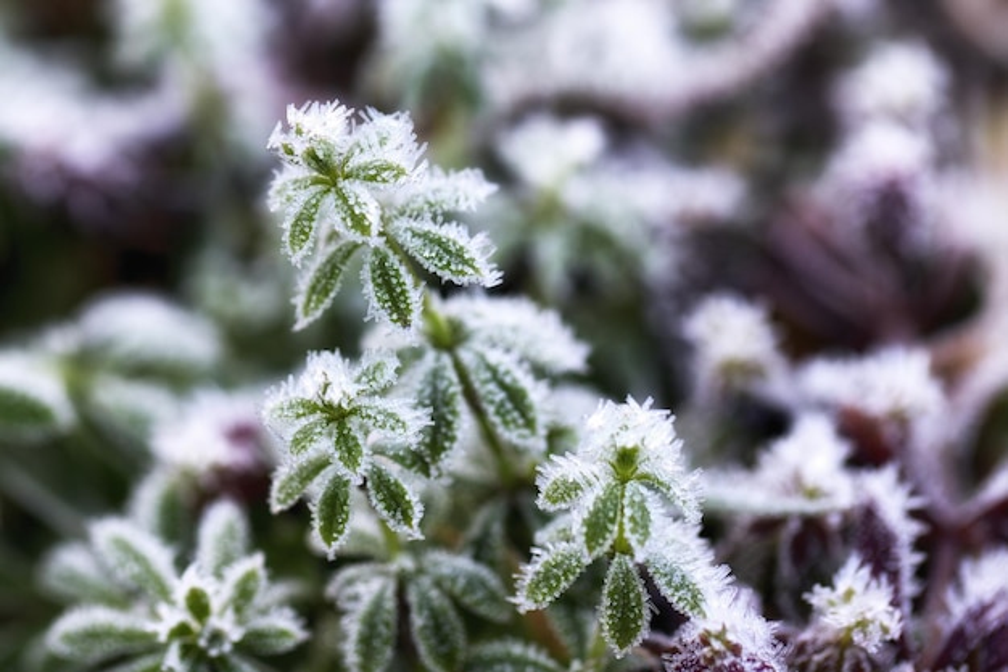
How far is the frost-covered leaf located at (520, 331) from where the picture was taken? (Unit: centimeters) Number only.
18
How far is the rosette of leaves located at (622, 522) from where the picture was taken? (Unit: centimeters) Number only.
16
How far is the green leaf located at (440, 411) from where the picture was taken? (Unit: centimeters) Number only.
17
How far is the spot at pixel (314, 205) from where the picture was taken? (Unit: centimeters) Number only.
16
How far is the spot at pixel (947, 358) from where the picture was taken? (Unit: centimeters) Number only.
22
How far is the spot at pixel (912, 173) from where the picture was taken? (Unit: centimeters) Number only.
22
